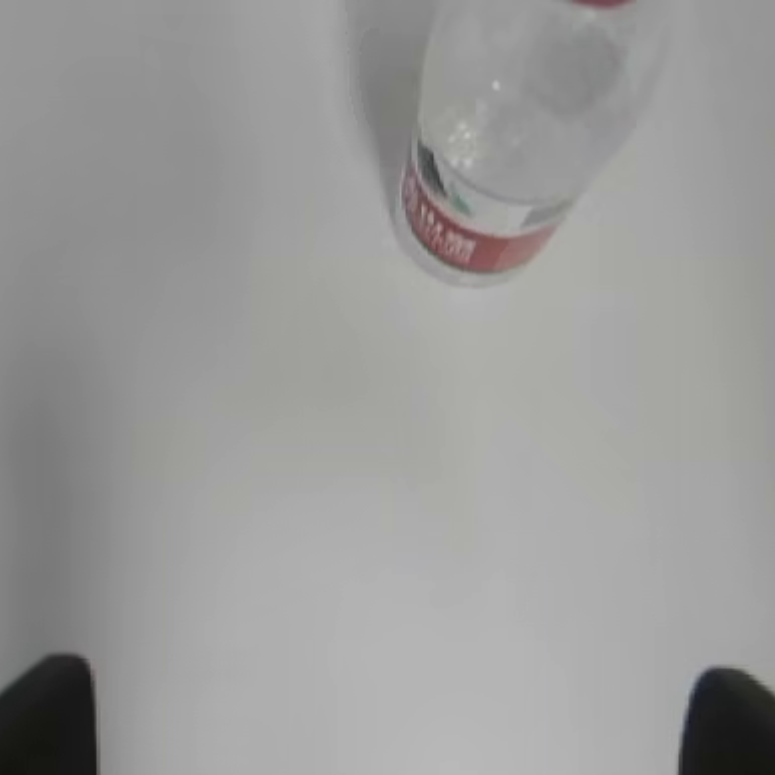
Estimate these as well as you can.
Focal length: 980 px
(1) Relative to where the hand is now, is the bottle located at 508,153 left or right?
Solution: Right
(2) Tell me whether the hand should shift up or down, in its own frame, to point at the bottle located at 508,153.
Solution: Up
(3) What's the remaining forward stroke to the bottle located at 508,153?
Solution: 191 mm
